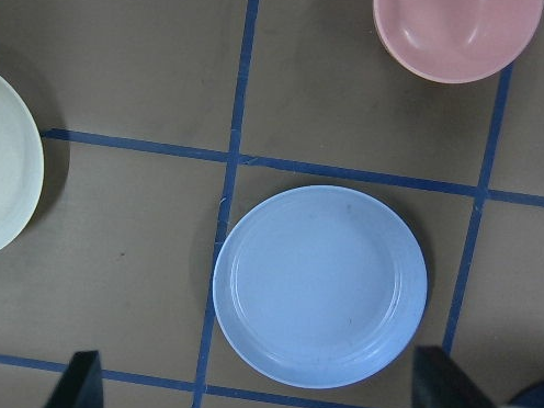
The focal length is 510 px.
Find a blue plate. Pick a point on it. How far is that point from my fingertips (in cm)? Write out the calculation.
Where the fingertips would meet: at (253, 360), depth ≈ 16.0 cm
Blue plate: at (320, 287), depth ≈ 50.3 cm
Forward = object depth − fingertip depth = 50.3 − 16.0 = 34.3 cm
Right of the fingertips ≈ 9.1 cm
Down from the fingertips ≈ 5.2 cm
Straight-line distance = √(forward² + right² + down²) = √(34.3² + 9.1² + 5.2²) = 35.9 cm
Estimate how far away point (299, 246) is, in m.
0.497
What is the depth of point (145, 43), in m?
0.476
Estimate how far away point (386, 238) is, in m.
0.487
